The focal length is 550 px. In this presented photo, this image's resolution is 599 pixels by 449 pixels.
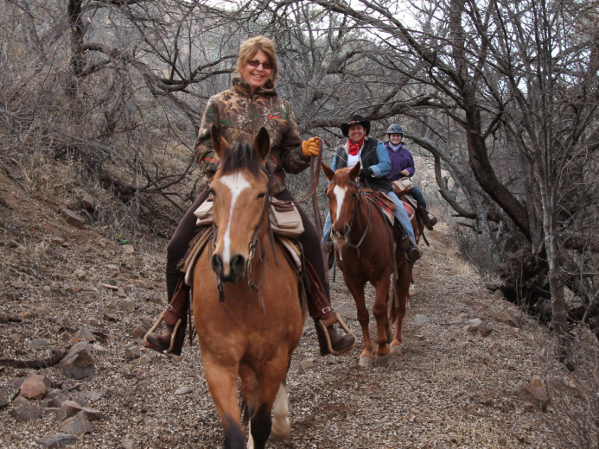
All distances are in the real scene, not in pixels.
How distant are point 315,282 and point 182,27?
7496 mm

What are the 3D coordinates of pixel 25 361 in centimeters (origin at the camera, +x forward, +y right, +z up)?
(509, -251, -126)

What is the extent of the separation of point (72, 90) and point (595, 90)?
802 centimetres

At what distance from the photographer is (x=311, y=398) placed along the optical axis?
5487 mm

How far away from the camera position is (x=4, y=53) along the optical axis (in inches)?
304

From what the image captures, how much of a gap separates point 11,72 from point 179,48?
3.28m

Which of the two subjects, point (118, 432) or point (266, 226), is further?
point (118, 432)

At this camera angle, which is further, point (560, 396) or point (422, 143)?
point (422, 143)

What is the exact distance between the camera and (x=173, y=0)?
9.83m

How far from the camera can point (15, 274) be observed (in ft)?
21.9

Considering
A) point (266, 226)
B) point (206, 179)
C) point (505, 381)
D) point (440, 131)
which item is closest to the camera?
point (266, 226)

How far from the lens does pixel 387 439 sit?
4592mm

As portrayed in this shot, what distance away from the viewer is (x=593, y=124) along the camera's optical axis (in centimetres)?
855

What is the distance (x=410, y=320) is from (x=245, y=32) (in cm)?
582

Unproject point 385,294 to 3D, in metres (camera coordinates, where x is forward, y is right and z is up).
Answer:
(6.91, 1.08, -0.89)

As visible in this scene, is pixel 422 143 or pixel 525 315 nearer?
pixel 525 315

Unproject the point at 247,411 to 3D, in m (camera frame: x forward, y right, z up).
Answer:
(4.19, -0.39, -1.43)

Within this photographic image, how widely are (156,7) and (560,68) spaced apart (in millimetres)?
6898

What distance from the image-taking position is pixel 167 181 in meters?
11.4

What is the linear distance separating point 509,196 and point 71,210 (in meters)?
7.91

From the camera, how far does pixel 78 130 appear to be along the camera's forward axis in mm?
9248

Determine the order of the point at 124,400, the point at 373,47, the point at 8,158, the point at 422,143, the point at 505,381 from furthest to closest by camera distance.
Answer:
the point at 422,143, the point at 373,47, the point at 8,158, the point at 505,381, the point at 124,400

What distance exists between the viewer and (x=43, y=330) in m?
5.79
